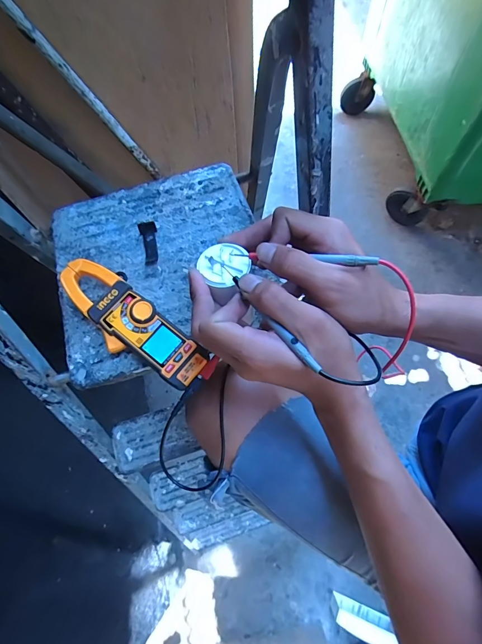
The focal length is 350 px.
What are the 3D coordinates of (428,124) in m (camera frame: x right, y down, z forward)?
(0.670, -0.704, 1.243)

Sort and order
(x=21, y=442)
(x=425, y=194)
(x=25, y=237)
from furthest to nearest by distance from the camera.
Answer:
1. (x=425, y=194)
2. (x=21, y=442)
3. (x=25, y=237)

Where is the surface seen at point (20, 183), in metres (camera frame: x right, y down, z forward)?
(-0.503, -0.317, 0.796)

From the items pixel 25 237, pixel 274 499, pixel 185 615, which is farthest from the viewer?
pixel 185 615

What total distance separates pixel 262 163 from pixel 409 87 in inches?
53.48

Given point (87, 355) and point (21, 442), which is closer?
point (87, 355)

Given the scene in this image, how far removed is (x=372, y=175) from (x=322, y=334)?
71.32 inches

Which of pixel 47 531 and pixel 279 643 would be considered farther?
pixel 279 643

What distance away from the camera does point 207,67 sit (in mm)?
680

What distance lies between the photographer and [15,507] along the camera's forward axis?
0.758 meters

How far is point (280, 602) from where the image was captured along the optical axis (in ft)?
3.750

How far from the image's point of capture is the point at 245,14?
0.841 metres

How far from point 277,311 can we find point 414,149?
4.754ft

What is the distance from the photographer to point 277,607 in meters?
1.140

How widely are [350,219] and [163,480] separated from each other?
143.5 cm

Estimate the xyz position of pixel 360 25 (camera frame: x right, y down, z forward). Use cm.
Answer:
(73.9, -183.3, 215.3)

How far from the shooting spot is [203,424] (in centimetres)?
40.5

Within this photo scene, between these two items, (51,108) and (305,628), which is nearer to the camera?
(51,108)

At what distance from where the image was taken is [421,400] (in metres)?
1.360

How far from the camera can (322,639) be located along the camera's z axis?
41.80 inches

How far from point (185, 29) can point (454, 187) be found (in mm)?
1211

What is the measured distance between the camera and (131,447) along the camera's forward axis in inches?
21.69

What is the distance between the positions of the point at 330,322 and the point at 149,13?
0.641 metres
